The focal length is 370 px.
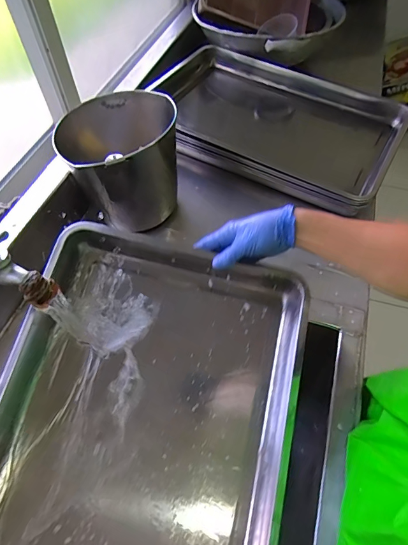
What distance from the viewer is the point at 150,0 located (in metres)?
1.219

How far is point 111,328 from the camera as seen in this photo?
1.839 ft

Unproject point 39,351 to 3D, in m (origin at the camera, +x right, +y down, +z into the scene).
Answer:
(-0.245, 0.118, 0.545)

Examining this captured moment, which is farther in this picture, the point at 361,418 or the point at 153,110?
the point at 153,110

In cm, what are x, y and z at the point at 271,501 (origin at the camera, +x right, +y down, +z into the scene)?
(9.1, 30.8, 49.3)

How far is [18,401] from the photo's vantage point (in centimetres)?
52.1

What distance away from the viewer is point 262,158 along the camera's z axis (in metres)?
1.267

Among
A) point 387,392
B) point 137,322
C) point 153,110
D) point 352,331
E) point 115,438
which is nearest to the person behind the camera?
point 387,392

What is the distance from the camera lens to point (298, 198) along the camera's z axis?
2.617 ft

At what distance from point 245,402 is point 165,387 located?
0.122 metres

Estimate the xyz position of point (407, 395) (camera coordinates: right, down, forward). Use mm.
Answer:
(213, 130, 385)

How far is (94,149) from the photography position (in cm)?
69.7

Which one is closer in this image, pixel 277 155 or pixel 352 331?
pixel 352 331

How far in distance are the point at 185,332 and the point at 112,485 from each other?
0.753ft

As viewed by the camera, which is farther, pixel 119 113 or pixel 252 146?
pixel 252 146

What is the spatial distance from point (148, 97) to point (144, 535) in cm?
70.4

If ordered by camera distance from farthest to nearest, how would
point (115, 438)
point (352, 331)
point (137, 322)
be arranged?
point (352, 331), point (137, 322), point (115, 438)

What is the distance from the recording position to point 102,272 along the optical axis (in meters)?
0.592

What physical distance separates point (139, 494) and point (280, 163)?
1.076 meters

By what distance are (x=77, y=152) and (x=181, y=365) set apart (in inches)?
16.90

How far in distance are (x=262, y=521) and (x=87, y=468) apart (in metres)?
0.245

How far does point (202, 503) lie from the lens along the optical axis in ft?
1.625

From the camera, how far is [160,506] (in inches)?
19.42
